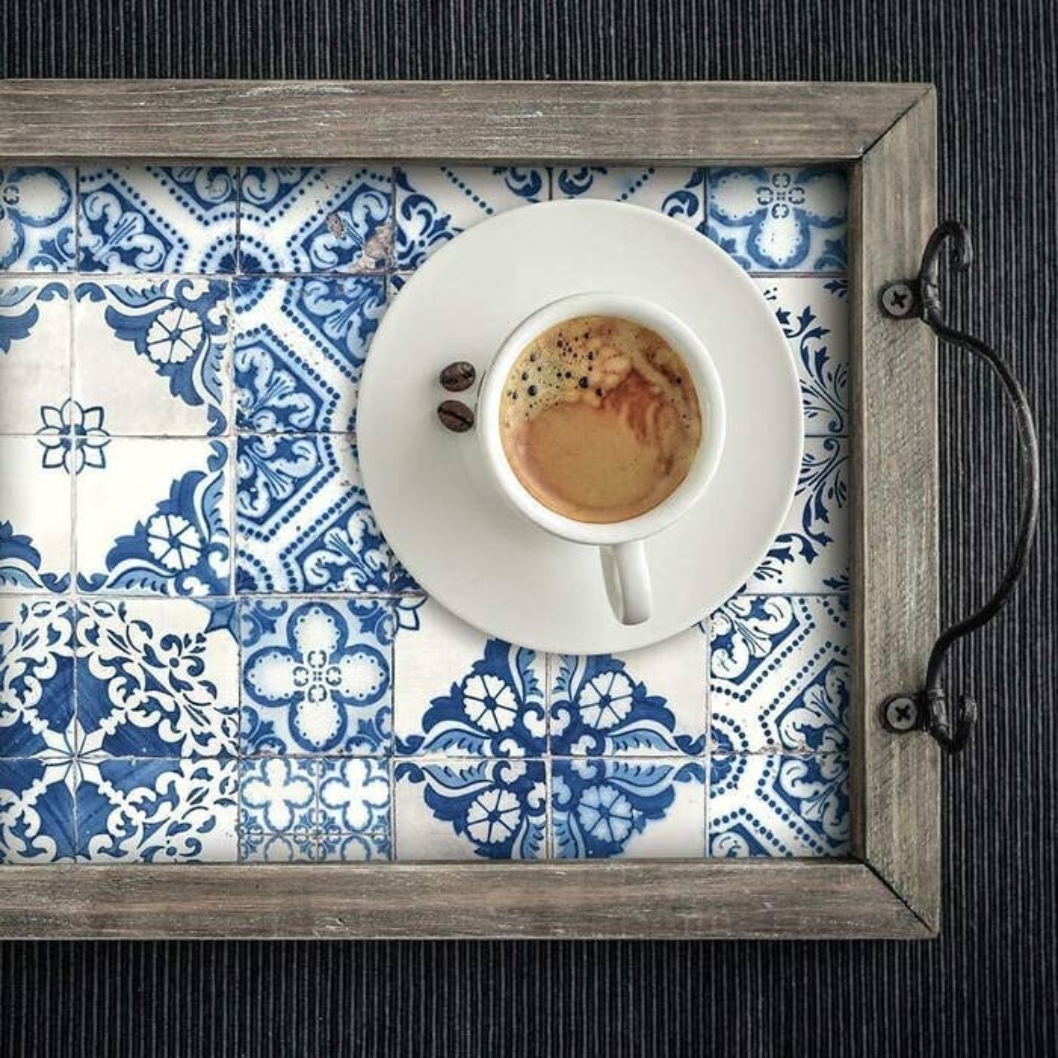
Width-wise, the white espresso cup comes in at 7.0cm.
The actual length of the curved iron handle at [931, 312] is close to 16.3cm.
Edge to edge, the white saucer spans 13.9cm.
